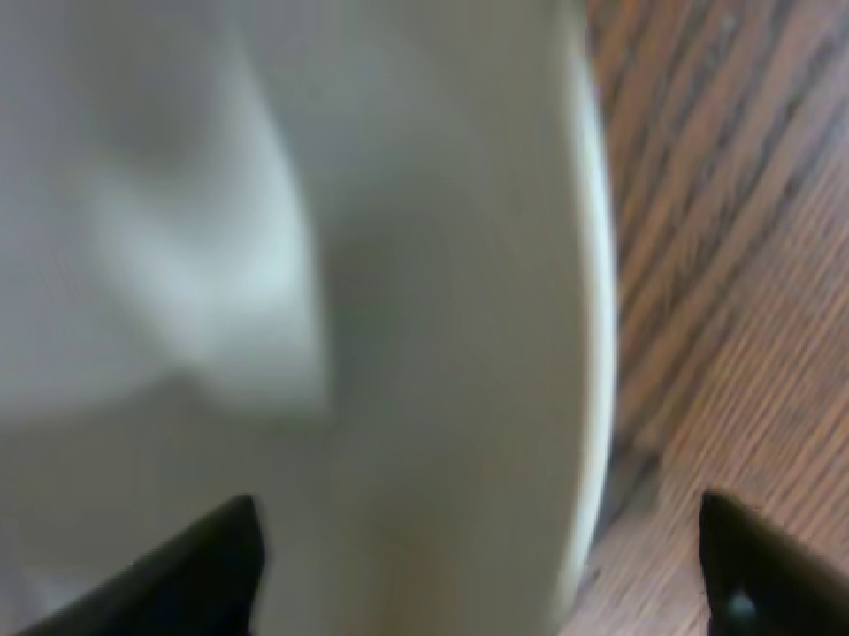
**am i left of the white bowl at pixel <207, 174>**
no

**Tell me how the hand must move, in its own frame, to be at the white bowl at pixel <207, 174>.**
left by 0.041 m, then up by 0.054 m, then forward by 0.020 m

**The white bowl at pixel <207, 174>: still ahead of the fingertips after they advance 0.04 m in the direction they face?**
no

